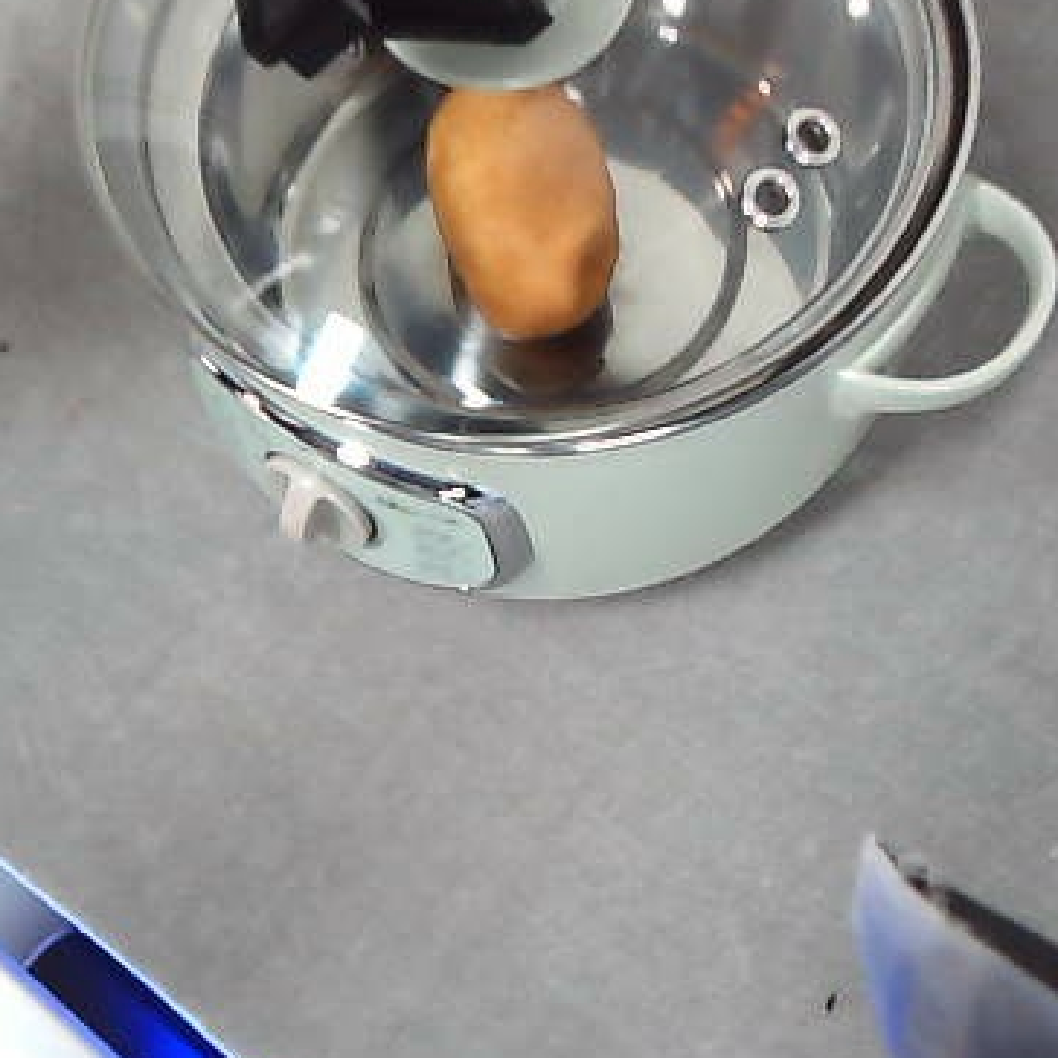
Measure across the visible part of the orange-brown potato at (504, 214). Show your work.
True size ≈ 5.6 cm
Opposite edges: (437, 226), (614, 196)
Apparent size = √((614 − 437)² + (226 − 196)²) = 180 px
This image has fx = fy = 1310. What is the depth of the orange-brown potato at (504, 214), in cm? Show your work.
Depth = focal length × true size / apparent size = 1310 × 5.6 / 180 = 40.8 cm
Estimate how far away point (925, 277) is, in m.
0.358
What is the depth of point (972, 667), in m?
0.448
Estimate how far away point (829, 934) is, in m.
0.429
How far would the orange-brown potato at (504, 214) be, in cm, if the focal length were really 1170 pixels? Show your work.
Depth = focal length × true size / apparent size = 1170 × 5.6 / 180 = 36.4 cm
